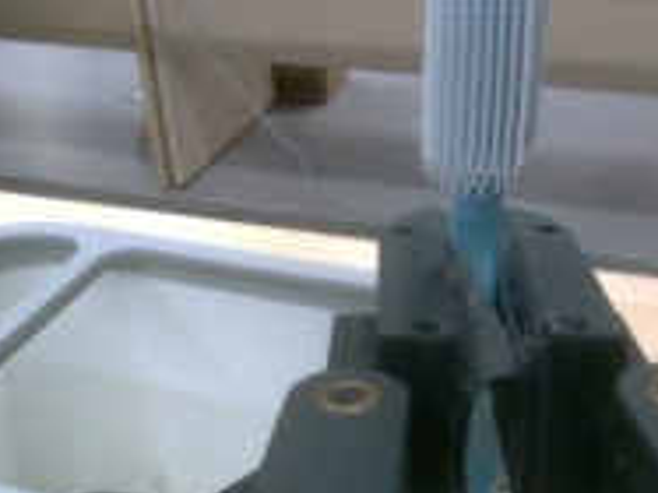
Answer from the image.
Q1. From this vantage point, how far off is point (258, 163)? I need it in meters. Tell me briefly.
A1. Looks like 1.903 meters.

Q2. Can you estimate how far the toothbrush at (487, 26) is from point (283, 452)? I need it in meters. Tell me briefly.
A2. Best guess: 0.052 meters.

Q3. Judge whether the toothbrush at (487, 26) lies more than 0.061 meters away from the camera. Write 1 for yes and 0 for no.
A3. 1

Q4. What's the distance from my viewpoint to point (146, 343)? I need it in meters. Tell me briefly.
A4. Around 0.192 meters.

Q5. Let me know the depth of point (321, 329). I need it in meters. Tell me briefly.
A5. Close to 0.174 meters.

